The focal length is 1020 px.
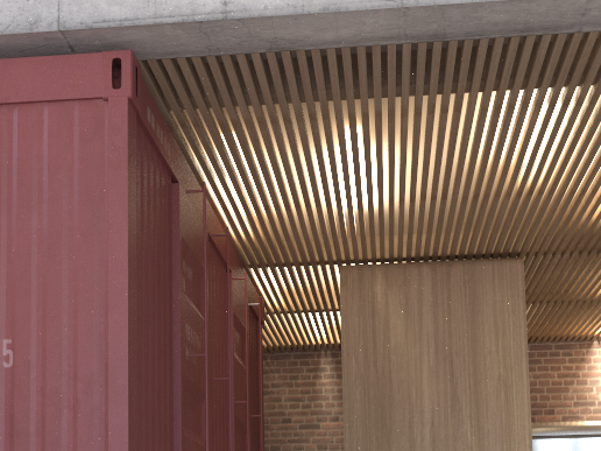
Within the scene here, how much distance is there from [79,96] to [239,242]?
404 cm

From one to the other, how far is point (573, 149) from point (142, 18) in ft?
9.25

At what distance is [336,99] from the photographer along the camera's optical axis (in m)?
5.58

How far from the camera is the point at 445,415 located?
7.98 meters

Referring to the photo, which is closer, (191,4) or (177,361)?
(191,4)

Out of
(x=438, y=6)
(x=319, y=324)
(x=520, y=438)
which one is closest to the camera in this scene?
(x=438, y=6)

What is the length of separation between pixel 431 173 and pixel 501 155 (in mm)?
983

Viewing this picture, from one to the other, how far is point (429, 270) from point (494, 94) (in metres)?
2.47

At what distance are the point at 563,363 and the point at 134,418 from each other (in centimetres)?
844

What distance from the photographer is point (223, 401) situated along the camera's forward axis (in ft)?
23.2

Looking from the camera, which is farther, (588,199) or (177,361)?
(588,199)

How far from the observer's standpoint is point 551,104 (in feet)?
18.7

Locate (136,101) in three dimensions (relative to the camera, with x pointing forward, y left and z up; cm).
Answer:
(489, 75, 55)

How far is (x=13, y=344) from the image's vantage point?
453 cm

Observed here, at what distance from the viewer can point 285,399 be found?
39.7 feet

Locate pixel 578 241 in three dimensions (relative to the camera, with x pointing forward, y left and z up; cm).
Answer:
(826, -221, -13)

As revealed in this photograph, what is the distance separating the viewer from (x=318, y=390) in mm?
12114

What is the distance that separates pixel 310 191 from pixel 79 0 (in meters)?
3.05

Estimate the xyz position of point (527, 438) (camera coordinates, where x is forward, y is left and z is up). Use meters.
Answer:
(7.87, -1.78, -1.65)

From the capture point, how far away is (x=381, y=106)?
568 centimetres

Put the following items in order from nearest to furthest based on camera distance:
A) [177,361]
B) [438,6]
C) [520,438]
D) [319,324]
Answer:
[438,6] < [177,361] < [520,438] < [319,324]

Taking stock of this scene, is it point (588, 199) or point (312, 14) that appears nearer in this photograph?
point (312, 14)

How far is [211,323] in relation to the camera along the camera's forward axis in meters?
6.80
